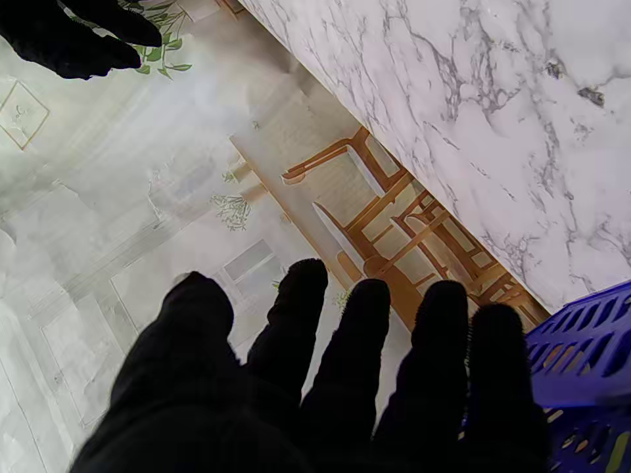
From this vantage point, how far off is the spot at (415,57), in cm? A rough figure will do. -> approx. 31 cm
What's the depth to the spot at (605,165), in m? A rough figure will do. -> approx. 0.21 m
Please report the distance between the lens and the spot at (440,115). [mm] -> approx. 333 mm
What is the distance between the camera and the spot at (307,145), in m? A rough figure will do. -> approx. 0.74 m
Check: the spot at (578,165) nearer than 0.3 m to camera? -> yep
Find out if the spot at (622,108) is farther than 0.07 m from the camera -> yep
